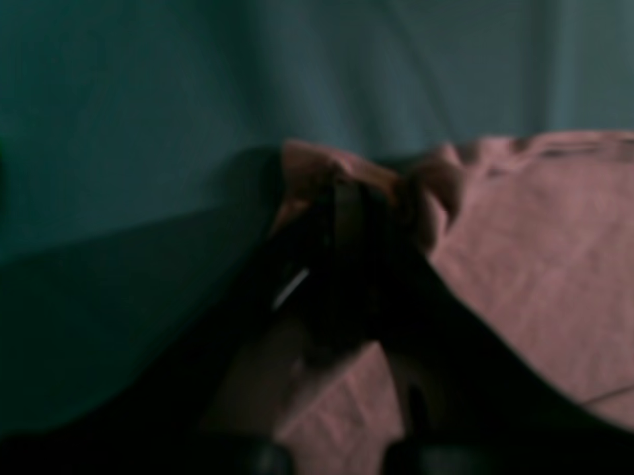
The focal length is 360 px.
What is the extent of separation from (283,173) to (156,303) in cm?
5.9

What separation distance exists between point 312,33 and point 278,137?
0.126 ft

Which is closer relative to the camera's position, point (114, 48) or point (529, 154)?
point (114, 48)

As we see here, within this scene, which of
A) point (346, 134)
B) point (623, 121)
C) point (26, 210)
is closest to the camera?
point (26, 210)

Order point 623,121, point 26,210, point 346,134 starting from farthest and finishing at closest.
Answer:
point 623,121, point 346,134, point 26,210

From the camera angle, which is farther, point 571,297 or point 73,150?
point 571,297

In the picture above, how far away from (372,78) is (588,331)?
0.16 metres

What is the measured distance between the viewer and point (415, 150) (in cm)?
14.2

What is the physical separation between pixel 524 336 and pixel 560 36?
144mm

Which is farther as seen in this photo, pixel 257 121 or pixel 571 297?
pixel 571 297

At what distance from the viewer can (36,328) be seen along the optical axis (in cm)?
11.0

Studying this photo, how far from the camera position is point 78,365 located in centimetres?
11.4

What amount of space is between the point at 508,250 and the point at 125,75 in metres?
0.16

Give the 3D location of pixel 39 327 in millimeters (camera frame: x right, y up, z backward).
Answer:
(-80, -26, -110)

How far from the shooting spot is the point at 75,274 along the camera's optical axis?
0.11 metres

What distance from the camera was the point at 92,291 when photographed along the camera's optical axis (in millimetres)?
113

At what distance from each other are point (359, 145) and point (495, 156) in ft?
0.21

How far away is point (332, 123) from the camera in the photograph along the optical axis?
0.13 m

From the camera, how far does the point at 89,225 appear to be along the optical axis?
0.367 feet

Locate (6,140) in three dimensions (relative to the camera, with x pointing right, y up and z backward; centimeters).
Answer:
(-8.4, 2.6, -10.4)

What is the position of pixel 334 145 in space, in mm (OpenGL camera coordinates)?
(7, 34, -132)

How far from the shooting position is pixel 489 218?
5.92 inches

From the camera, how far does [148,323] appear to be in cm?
11.9
